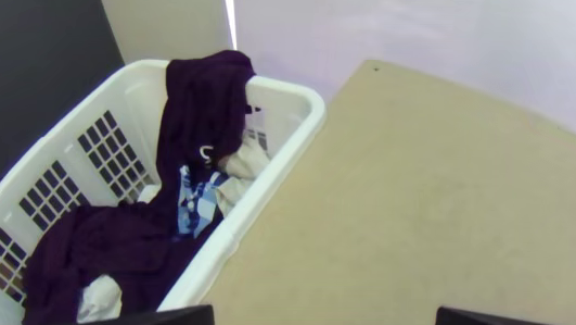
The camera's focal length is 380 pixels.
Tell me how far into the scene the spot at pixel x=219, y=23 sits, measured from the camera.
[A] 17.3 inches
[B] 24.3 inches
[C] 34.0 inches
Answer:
[C] 34.0 inches
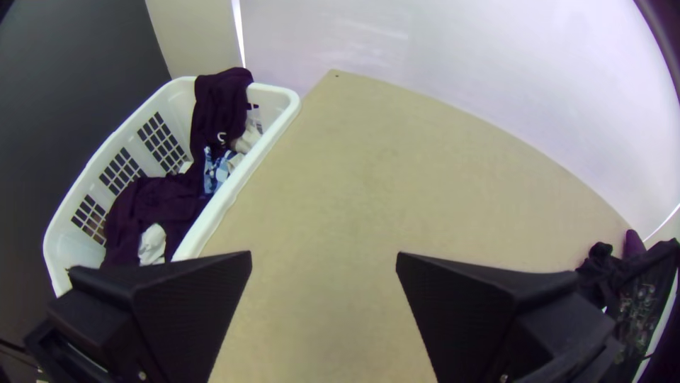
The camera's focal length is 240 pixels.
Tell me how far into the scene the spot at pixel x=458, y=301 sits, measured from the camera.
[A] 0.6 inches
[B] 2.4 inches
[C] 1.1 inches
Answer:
[B] 2.4 inches
